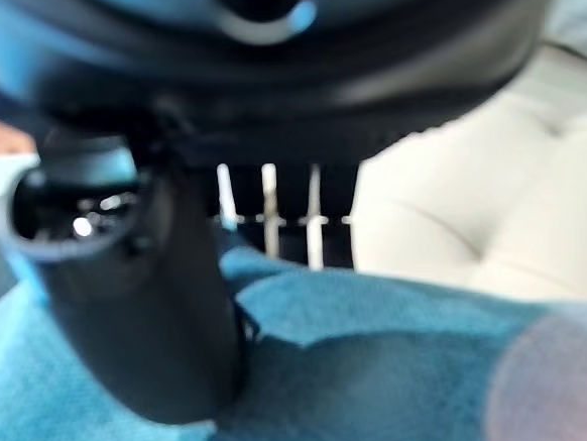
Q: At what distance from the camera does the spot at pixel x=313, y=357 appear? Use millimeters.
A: It's roughly 94 millimeters from the lens.
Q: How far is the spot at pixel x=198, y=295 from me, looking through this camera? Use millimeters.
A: The camera is 72 millimeters from the spot at pixel x=198, y=295.
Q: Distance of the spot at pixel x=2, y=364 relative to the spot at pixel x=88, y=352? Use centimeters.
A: Estimated: 6 centimeters.
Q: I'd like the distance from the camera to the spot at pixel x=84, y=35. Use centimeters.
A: Close to 4 centimeters.
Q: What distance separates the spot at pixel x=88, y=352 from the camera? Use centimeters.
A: It's 7 centimeters away.
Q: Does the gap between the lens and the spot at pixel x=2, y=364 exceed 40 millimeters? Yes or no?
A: Yes.
